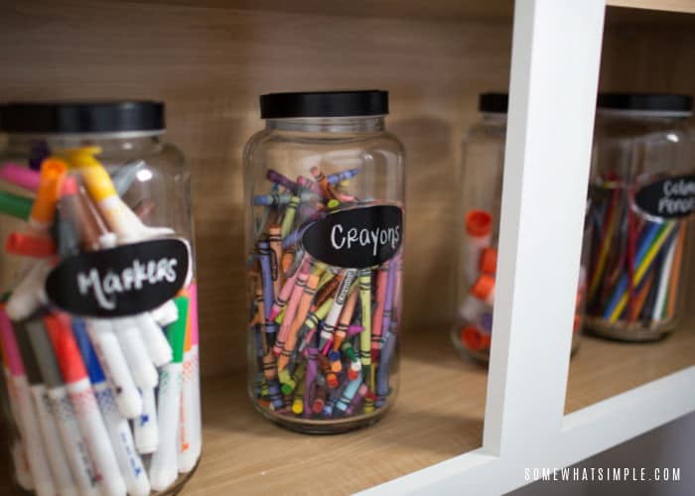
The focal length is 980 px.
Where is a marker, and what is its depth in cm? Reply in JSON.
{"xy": [170, 404], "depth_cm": 64.5}
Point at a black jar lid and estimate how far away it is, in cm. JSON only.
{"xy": [324, 104], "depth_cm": 68.3}
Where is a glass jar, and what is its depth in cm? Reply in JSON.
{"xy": [325, 260], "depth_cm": 70.8}
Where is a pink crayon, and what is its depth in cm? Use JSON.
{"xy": [378, 311], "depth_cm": 74.9}
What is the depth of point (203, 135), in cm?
79.1
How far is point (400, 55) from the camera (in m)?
0.879
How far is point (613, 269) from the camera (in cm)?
92.4
